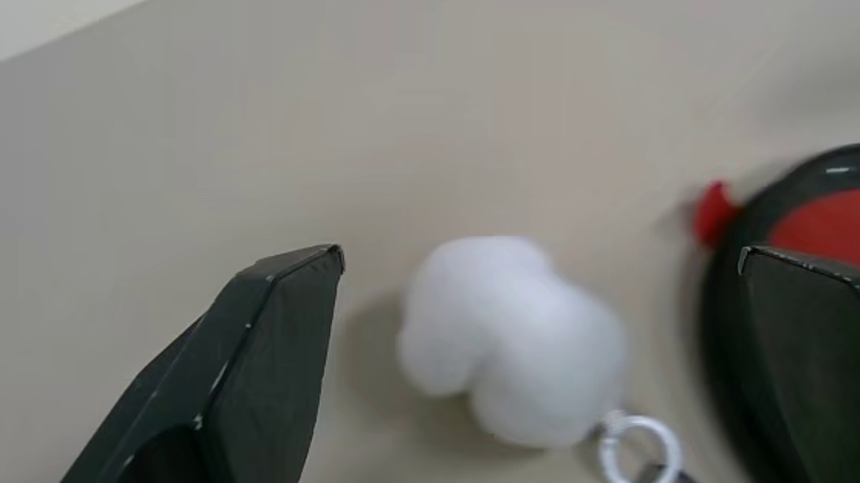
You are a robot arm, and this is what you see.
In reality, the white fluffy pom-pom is 4.4 cm wide.
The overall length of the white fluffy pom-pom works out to 6.7 cm.
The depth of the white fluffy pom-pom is 15.9 cm.
